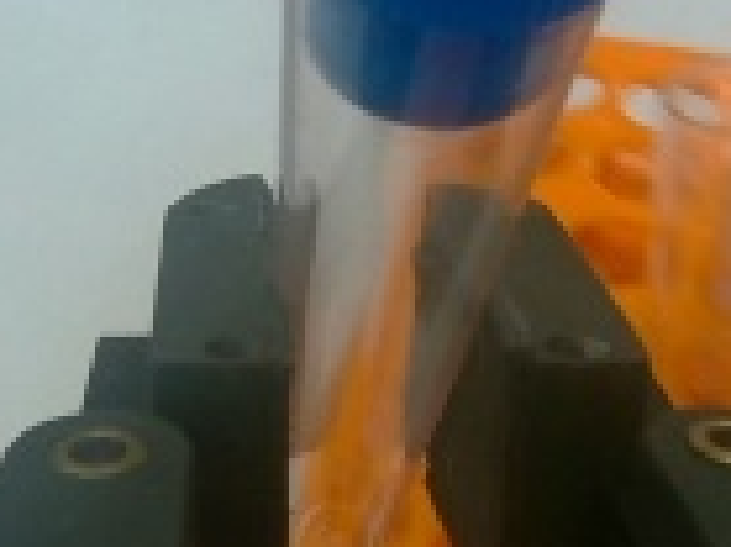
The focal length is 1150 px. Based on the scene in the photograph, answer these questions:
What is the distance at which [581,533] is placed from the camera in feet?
0.265

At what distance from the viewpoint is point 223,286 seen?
0.083 meters

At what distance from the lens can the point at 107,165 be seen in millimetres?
302

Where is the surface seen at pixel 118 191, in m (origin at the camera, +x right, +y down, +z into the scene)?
(-0.065, -0.021, 0.295)

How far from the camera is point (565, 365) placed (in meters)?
0.076

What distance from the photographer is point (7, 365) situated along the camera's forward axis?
25.3cm

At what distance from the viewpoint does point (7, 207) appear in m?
0.292

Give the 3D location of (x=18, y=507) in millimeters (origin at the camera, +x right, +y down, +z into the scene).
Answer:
(-21, 14, 66)

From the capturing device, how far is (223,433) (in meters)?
0.076

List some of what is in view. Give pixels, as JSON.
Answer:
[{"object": "clear blue-capped tube", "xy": [444, 55]}]

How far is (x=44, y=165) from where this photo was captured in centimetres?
30.3
